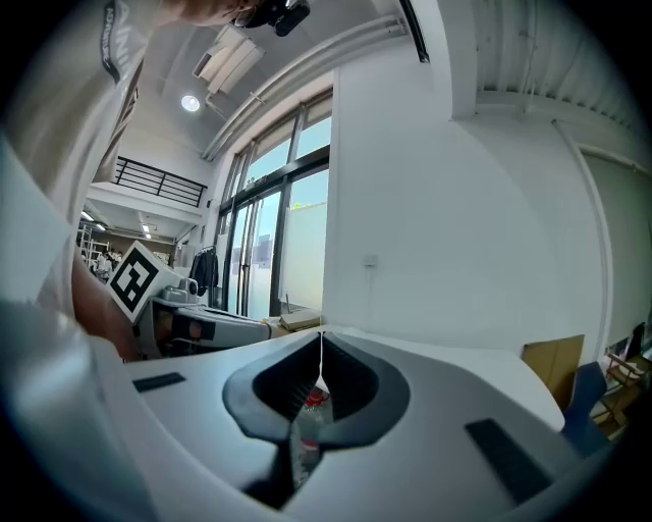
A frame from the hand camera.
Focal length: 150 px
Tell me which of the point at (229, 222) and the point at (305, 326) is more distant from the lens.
the point at (229, 222)
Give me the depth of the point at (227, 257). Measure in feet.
9.5 ft
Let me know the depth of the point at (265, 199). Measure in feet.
7.9 ft
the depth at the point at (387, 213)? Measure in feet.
3.3 ft
